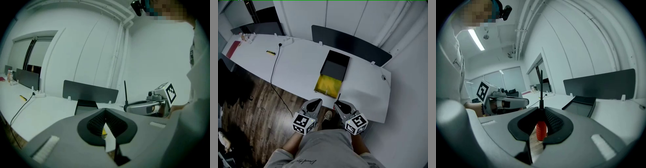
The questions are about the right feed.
<question>Distance of pixel x=533, y=60 from the lens?
(A) 264cm (B) 431cm (C) 704cm (D) 161cm</question>
<answer>D</answer>
<question>Determine whether pixel x=578, y=111 is positioned farther from the camera than pixel x=527, y=69.
(A) Yes (B) No</question>
<answer>B</answer>
<question>Checking: how far is pixel x=538, y=53 from my camera right now?
(A) 469cm (B) 124cm (C) 241cm</question>
<answer>B</answer>
<question>How far is pixel x=502, y=56 from pixel x=510, y=77?
(A) 93cm (B) 159cm</question>
<answer>B</answer>
<question>distance camera pixel x=502, y=56
(A) 382cm (B) 254cm</question>
<answer>B</answer>
<question>Work out how far pixel x=510, y=77 is from the camera's viewpoint.
(A) 272cm (B) 473cm</question>
<answer>A</answer>
